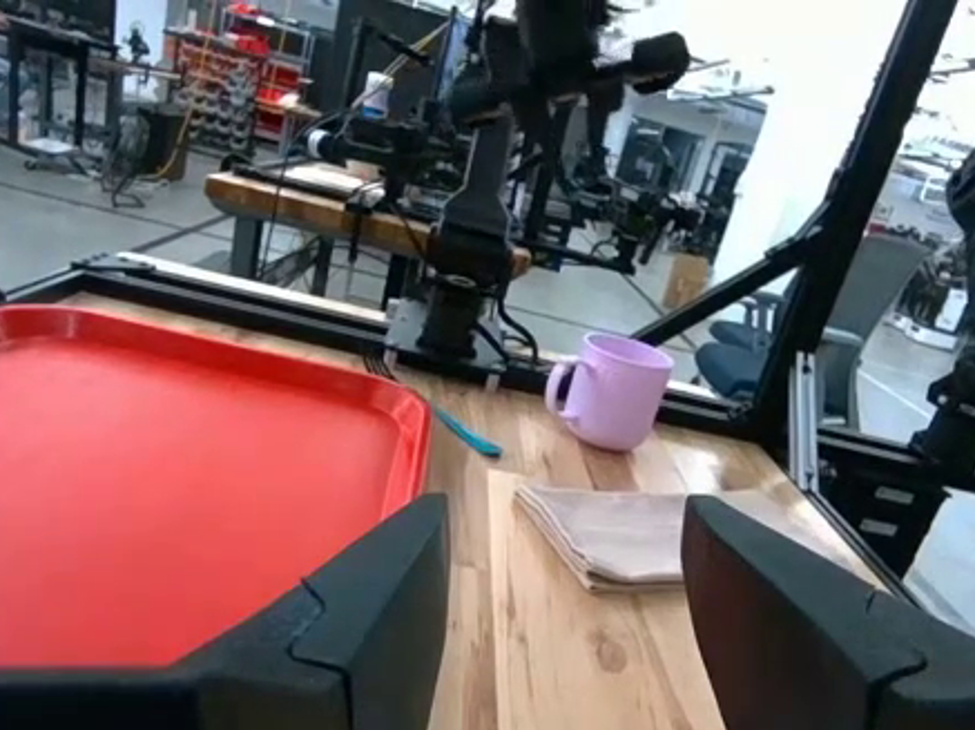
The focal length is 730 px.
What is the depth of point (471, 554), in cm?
44.9
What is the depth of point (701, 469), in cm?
68.4
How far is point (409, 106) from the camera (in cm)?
290.5
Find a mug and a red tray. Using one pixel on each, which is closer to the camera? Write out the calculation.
Mug: at (623, 367), depth ≈ 64.2 cm
Red tray: at (83, 476), depth ≈ 41.9 cm
Depths: 41.9 < 64.2
Answer: red tray
